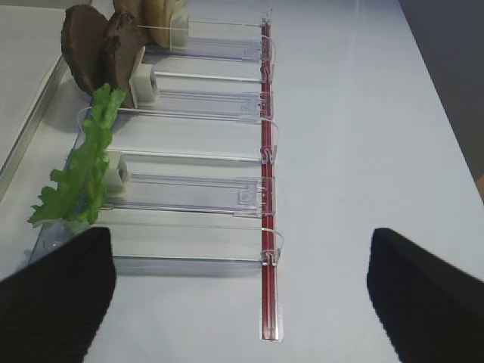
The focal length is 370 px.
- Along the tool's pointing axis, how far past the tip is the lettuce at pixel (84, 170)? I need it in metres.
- 0.116 m
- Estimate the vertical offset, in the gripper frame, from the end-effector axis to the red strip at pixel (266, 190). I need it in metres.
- 0.073 m down
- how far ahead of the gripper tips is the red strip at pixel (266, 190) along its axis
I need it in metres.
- 0.203 m
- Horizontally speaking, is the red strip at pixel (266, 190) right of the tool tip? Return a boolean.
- true
